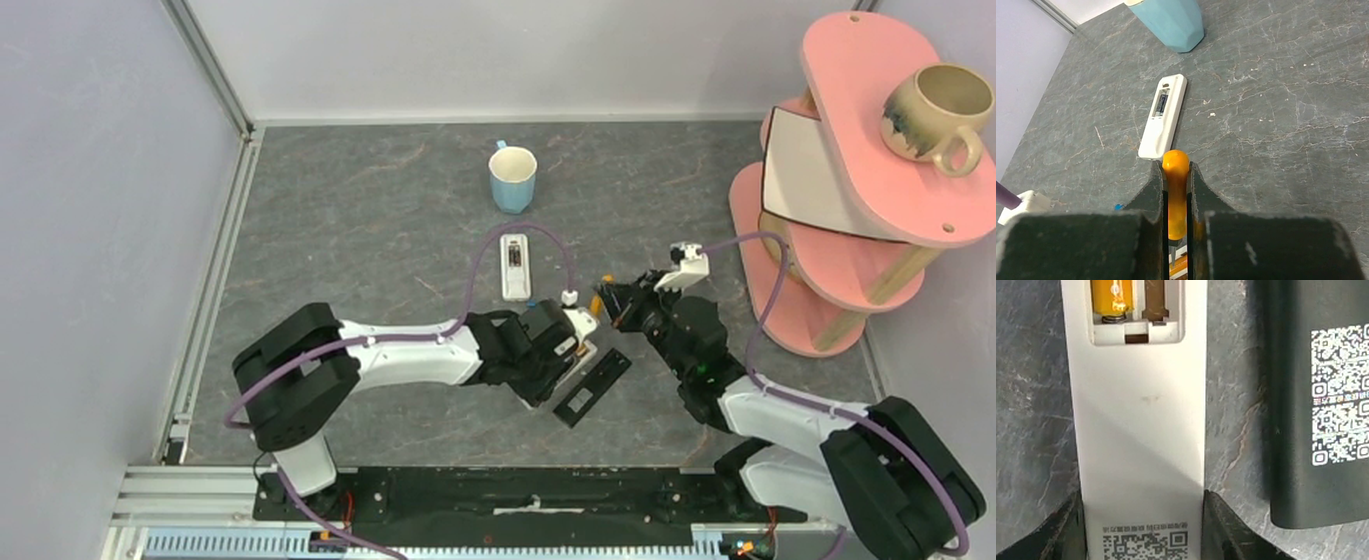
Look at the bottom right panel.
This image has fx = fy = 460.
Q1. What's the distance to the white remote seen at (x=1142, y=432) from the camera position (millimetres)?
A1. 124 millimetres

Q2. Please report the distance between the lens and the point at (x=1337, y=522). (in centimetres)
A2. 14.9 centimetres

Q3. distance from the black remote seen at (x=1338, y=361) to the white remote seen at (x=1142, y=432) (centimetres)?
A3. 5.8 centimetres

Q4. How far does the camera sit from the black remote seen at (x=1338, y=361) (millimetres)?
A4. 132 millimetres

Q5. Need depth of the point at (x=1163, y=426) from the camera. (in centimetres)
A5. 12.4 centimetres

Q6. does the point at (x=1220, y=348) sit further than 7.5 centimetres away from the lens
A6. yep

